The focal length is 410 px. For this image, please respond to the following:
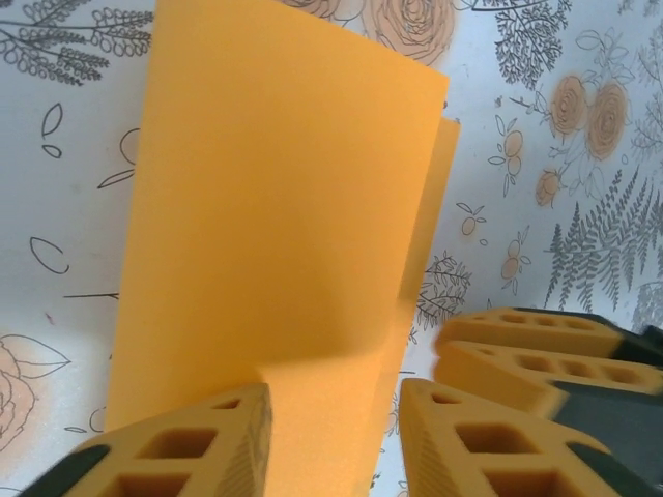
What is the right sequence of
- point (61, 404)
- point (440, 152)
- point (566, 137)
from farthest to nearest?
point (566, 137)
point (440, 152)
point (61, 404)

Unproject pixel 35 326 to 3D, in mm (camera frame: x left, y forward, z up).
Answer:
(72, 100, -19)

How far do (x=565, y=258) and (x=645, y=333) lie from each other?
0.074 m

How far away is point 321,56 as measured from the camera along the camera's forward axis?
9.1 centimetres

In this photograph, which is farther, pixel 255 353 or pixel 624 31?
pixel 624 31

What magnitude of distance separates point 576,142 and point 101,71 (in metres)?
0.212

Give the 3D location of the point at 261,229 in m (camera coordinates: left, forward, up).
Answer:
(0.015, 0.093, 0.004)

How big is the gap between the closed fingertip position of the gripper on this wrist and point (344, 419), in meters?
0.029

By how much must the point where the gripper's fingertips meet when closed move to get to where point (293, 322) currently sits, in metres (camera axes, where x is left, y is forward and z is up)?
(0.010, 0.008, 0.016)

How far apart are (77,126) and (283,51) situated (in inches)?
2.02

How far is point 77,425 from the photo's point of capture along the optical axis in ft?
0.364

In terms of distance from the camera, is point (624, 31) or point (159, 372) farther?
point (624, 31)

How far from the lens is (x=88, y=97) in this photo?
94mm

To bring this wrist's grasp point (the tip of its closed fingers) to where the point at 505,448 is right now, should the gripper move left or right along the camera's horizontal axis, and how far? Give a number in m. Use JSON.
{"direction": "right", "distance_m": 0.029}

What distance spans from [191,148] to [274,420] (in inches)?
2.67

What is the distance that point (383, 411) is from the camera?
0.177 meters

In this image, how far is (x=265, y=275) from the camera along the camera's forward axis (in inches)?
3.79

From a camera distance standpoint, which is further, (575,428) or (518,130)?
(518,130)

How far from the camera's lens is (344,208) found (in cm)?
10.2

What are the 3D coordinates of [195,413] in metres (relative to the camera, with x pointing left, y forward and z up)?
(0.024, 0.075, -0.030)

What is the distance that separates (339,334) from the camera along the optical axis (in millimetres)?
109

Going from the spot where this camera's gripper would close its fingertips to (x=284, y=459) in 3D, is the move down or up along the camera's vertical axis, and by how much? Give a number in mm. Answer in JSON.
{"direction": "down", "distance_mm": 22}

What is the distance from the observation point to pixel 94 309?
106 millimetres

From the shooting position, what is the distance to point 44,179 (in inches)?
3.67

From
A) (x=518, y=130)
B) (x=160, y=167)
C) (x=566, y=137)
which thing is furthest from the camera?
(x=566, y=137)

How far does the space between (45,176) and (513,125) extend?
17.2cm

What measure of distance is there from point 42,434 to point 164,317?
0.186 ft
